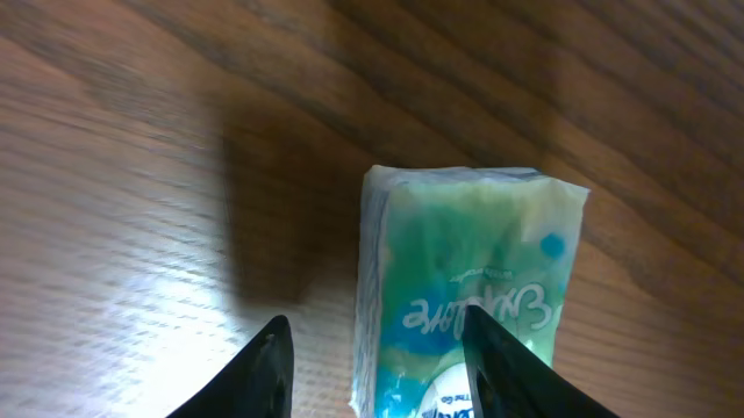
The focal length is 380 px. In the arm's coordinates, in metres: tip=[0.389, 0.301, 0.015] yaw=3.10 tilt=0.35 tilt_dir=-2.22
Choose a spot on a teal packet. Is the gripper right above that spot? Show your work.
Teal packet: at (469, 243)
Going straight down, the gripper lands at: (367, 345)
Gap right in the image ≈ 0.024 m
Gap up in the image ≈ 0.026 m
Image right, in the arm's axes = (cos(yaw), sin(yaw)) = (cos(3.10), sin(3.10)) = (-0.999, 0.042)
Image up, in the arm's axes = (-sin(yaw), cos(yaw)) = (-0.042, -0.999)
Move = gap right × image right + gap up × image up = 0.024 × (-0.999, 0.042) + 0.026 × (-0.042, -0.999) = (-0.025, -0.025) m
Goal = tip + move = (0.389, 0.301) + (-0.025, -0.025) = (0.364, 0.276) m
Length of the move = √((-0.025)² + (-0.025)²) = 0.035 m
Lined up (within 0.02 m)? 0.035 ≥ 0.02, so no
